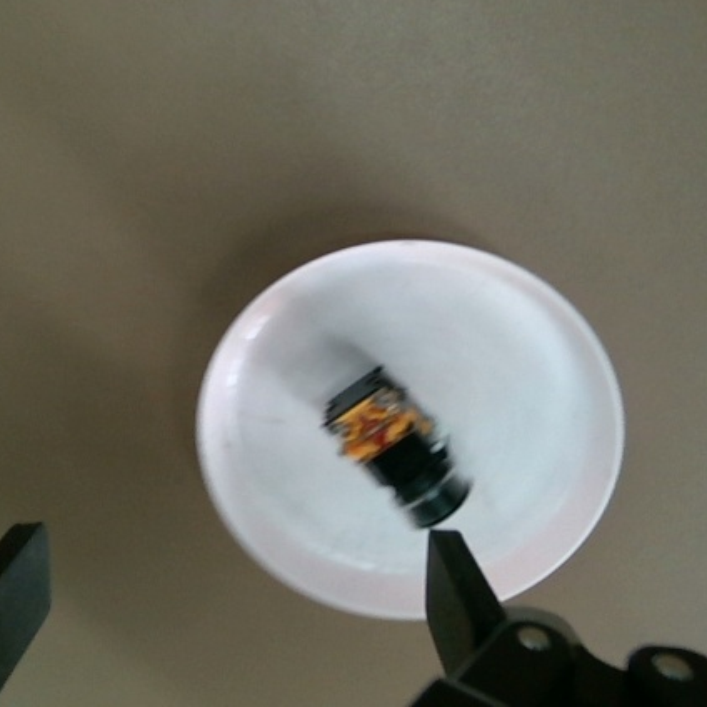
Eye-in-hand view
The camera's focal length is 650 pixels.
1. What's the lateral misalignment of the pale pink plate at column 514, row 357 relative to the jaws?
Options: right by 112 mm | left by 112 mm
right by 112 mm
2. how far do the fingers have to go forward to get to the orange switch
Options: 72 mm | 244 mm | 108 mm | 163 mm
108 mm
3. Which way to the orange switch from the tool tip, left or right?
Options: left | right
right
4. How far must the end effector move forward until its tips are level with the pale pink plate?
Options: 121 mm | 175 mm
121 mm
